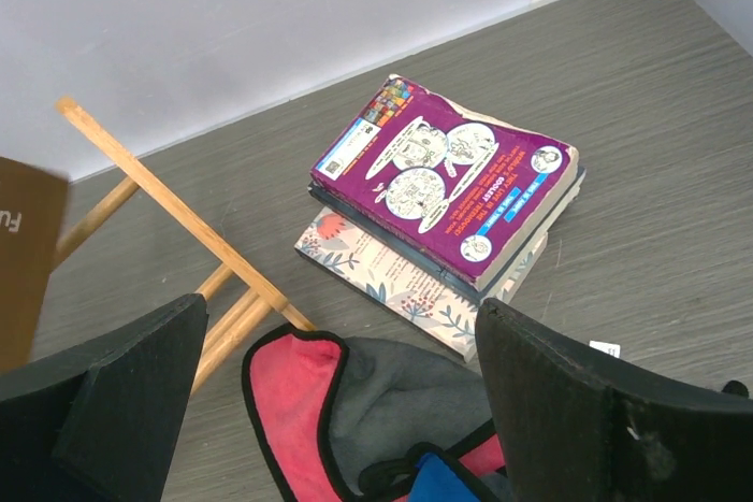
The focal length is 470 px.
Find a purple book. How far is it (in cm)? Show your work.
Pixel: (458, 178)
Edge pixels: (401, 239), (481, 115)
Apparent size = √((481 - 401)² + (239 - 115)²) = 148 px
Actual size ≈ 13.1 cm
Depth = focal length · actual size / apparent size = 470 · 13.1 / 148 = 41.6 cm
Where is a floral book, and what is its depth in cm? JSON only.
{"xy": [334, 244], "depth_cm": 44.6}
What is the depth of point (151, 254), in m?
0.545
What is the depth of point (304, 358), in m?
0.408
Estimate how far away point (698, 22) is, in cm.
47.3
